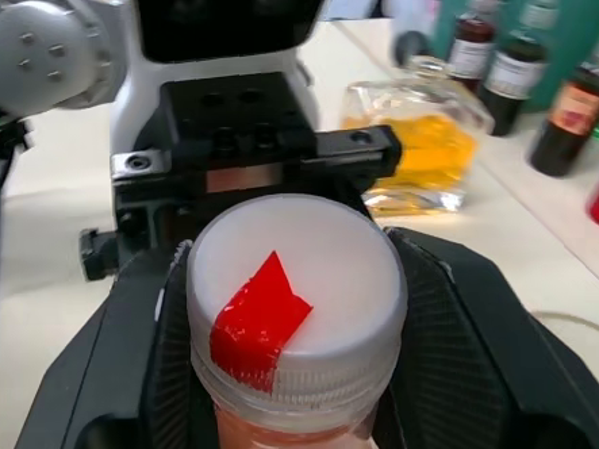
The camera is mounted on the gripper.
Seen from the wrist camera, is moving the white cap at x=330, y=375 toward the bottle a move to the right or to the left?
right
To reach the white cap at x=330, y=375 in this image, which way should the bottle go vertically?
down
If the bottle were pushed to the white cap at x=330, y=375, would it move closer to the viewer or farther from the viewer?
closer
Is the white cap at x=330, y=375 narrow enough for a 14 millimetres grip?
no
